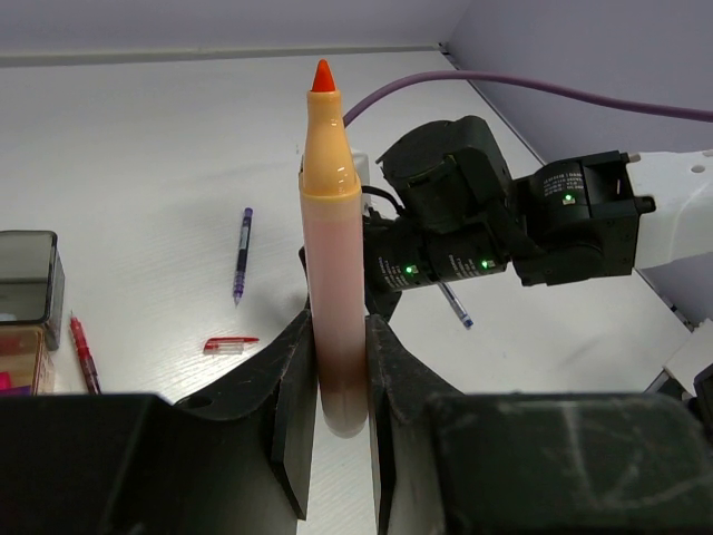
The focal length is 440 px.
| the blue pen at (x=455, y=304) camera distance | 53.8 cm |
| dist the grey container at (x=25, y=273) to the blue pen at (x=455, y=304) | 43.6 cm |
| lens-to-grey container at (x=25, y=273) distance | 35.6 cm |
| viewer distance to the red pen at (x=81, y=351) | 35.3 cm |
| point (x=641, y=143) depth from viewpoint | 71.6 cm |
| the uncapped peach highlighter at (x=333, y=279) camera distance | 10.6 cm |
